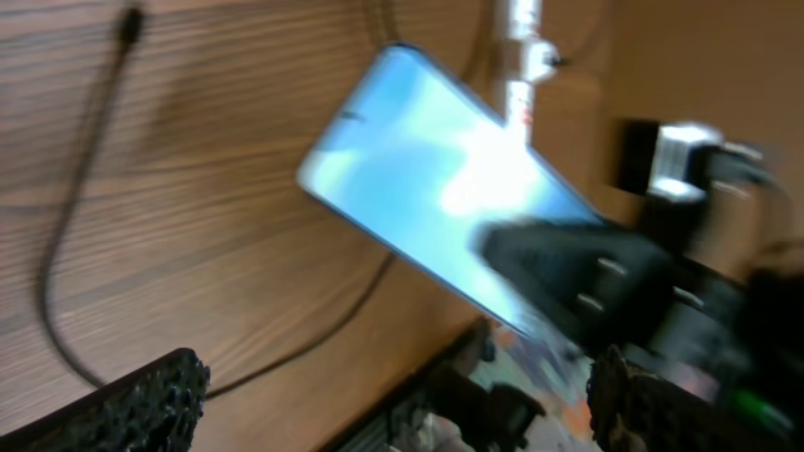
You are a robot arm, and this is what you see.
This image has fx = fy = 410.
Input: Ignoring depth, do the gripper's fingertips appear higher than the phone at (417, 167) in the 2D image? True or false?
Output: False
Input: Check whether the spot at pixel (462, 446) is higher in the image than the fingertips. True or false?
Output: False
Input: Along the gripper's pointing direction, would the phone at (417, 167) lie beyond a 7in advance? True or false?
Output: False
